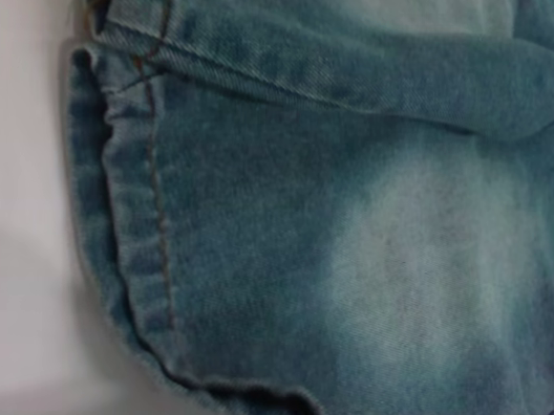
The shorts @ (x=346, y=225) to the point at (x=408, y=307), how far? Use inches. 2.0 inches
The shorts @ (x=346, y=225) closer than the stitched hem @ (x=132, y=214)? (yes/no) no
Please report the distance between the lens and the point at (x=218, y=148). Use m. 0.205 metres
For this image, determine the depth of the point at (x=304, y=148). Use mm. 233 millimetres
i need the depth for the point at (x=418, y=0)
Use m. 0.291 metres
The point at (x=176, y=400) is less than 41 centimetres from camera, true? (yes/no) yes
